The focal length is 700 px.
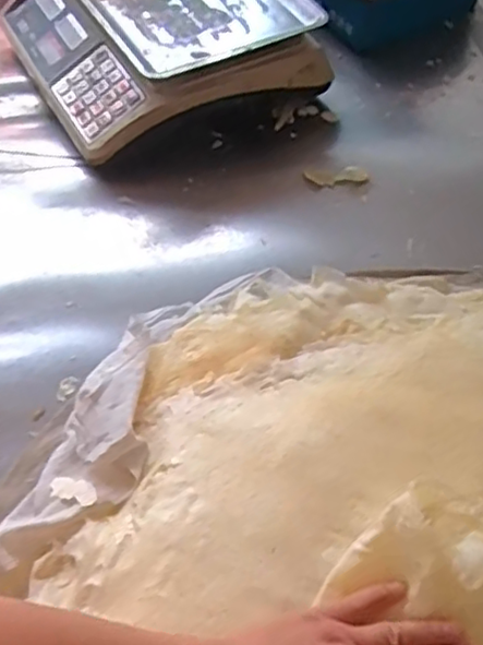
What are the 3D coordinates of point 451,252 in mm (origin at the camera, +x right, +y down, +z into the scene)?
(238, -79, 786)

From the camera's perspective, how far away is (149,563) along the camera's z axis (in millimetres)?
504

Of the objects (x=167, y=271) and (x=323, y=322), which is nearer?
(x=323, y=322)

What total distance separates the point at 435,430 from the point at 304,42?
528mm

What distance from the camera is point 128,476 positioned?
0.562m

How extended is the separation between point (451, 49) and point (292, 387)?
2.433 ft

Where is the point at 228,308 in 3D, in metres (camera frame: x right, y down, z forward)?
(-0.012, -0.014, 0.695)

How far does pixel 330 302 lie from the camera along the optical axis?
679 millimetres

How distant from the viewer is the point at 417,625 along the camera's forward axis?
457 mm

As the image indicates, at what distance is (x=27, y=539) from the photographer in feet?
1.764

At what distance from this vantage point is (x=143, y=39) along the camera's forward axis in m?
0.852

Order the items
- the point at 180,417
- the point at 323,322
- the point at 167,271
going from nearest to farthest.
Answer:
the point at 180,417, the point at 323,322, the point at 167,271

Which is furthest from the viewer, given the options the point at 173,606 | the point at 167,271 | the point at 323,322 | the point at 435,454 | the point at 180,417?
the point at 167,271

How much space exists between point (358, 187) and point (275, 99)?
0.184 metres

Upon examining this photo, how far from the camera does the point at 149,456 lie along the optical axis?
1.889ft

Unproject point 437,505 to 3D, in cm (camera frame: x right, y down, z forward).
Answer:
(14.4, 13.4, 50.7)

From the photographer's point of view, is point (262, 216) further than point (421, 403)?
Yes

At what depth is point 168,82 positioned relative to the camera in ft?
2.652

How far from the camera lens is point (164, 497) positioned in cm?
54.0

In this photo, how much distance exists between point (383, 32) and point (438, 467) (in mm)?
701

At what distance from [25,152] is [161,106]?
19.0 centimetres

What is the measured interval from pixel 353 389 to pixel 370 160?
389 mm

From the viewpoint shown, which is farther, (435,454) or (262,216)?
(262,216)
